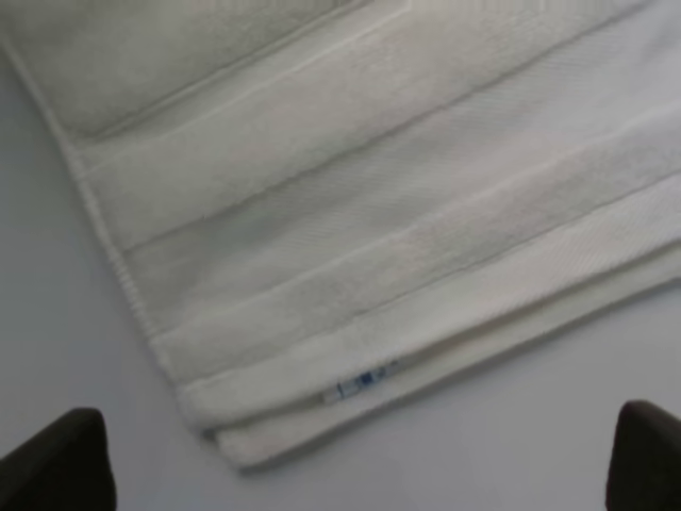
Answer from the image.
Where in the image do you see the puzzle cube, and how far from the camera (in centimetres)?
Puzzle cube not found.
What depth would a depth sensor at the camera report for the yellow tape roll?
Not in the image.
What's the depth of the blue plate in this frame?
No blue plate in this image.
In this photo, does the point at (530, 423) lie less than 30 cm from the point the shot was taken from?
Yep.
